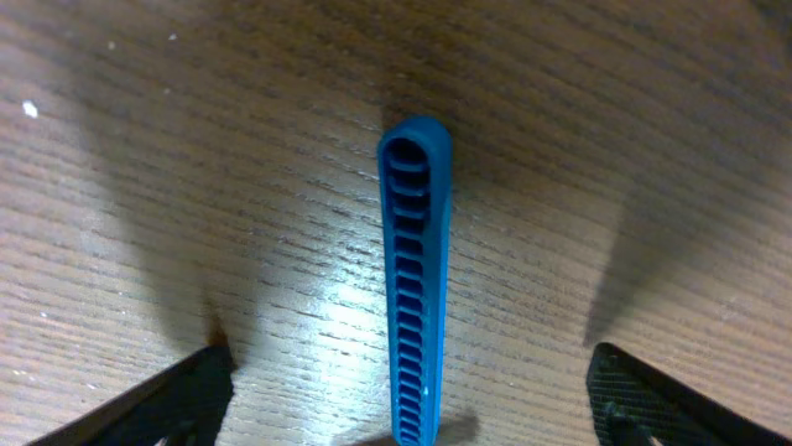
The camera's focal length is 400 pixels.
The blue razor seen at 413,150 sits 54 millimeters from the gripper's fingertips.
